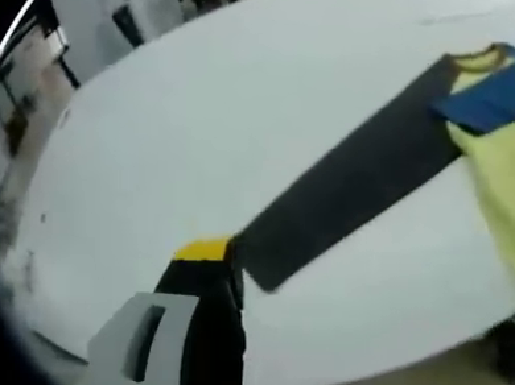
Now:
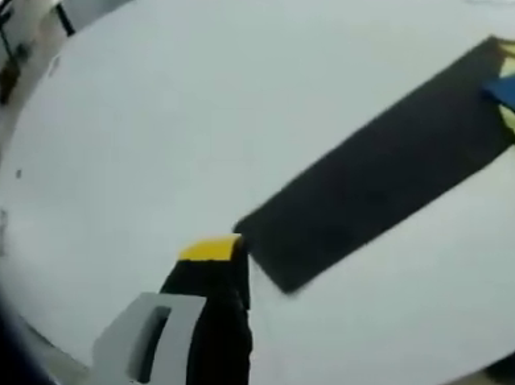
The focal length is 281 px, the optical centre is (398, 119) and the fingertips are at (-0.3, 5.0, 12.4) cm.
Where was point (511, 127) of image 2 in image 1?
[456, 141]
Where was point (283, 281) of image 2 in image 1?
[267, 283]
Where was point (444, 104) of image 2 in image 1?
[396, 127]
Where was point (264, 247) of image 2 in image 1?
[253, 257]
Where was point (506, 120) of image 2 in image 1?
[452, 135]
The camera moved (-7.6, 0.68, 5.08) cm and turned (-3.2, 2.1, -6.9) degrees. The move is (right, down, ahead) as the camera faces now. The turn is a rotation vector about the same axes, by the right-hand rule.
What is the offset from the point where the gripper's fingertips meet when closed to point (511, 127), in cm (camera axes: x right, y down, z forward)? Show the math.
Same point in image 1: (456, 141)
Lens distortion: too large to triangulate
Depth by eye ≈ 32.3 cm
Right of the camera ≈ 13.8 cm
Down from the camera ≈ 0.9 cm
Offset = (right, down, depth) − fingertips = (13.8, 0.9, 32.3) − (-0.3, 5.0, 12.4) = (14.1, -4.1, 19.9) cm
Between the fingers? no
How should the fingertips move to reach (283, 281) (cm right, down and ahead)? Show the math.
Same point in image 1: (267, 283)
Lens distortion: too large to triangulate
Depth by eye ≈ 19.8 cm
Right of the camera ≈ -9.9 cm
Down from the camera ≈ 14.0 cm
Offset = (right, down, depth) − fingertips = (-9.9, 14.0, 19.8) − (-0.3, 5.0, 12.4) = (-9.6, 9.0, 7.4) cm
Between the fingers? no
